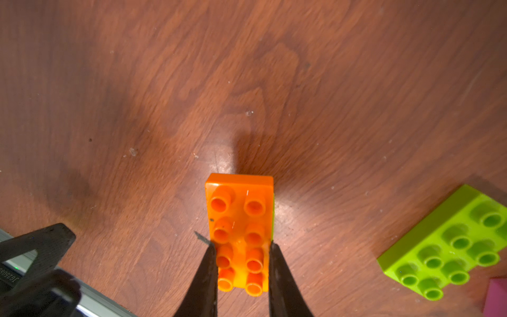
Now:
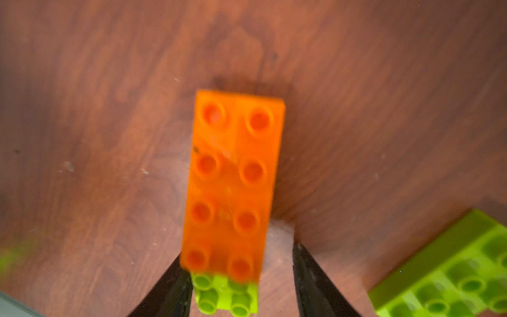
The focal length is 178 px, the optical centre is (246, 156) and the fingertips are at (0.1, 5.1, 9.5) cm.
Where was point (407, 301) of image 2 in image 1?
[410, 261]
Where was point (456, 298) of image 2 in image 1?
[450, 258]
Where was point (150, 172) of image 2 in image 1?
[199, 156]
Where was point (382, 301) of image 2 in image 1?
[389, 263]
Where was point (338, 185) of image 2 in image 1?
[355, 165]
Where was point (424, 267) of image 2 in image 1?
[423, 232]
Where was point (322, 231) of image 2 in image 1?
[339, 205]
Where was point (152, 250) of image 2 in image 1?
[194, 223]
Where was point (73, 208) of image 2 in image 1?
[130, 187]
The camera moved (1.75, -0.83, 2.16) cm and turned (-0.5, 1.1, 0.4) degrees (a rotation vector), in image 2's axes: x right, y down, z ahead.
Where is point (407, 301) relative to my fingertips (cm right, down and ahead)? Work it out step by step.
Same point in image 1: (410, 261)
Lens distortion: small
Without the rotation = (410, 261) rotated by (0.5, -1.1, -0.4) degrees = (404, 256)
Parallax in y = 256 - 301 = -45 px
Pixels from centre = 256 - 156 = 100 px
Depth = (focal length * move down - pixels from centre * move ahead) / parallax = (178 * (-0.83) - 100 * 2.16) / (-45) = (-147.74 - 216) / (-45) = -363.74 / (-45) = 8.1 cm
Right of the camera ≈ 7.4 cm
Down from the camera ≈ 6.2 cm
From the fingertips = (right, down, depth) - fingertips = (7.4, 6.2, 8.1) - (0.1, 5.1, 9.5) = (7.3, 1.1, -1.4) cm
Between the fingers? no
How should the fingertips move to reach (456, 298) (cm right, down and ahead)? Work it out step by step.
Same point in image 1: (450, 258)
Lens distortion: small
Without the rotation = (450, 258) rotated by (0.5, -1.1, -0.4) degrees = (442, 252)
Parallax in y = 252 - 298 = -46 px
Pixels from centre = 252 - 156 = 96 px
Depth = (focal length * move down - pixels from centre * move ahead) / parallax = (178 * (-0.83) - 96 * 2.16) / (-46) = (-147.74 - 207.36) / (-46) = -355.1 / (-46) = 7.7 cm
Right of the camera ≈ 9.1 cm
Down from the camera ≈ 5.8 cm
From the fingertips = (right, down, depth) - fingertips = (9.1, 5.8, 7.7) - (0.1, 5.1, 9.5) = (9.0, 0.7, -1.8) cm
Between the fingers? no
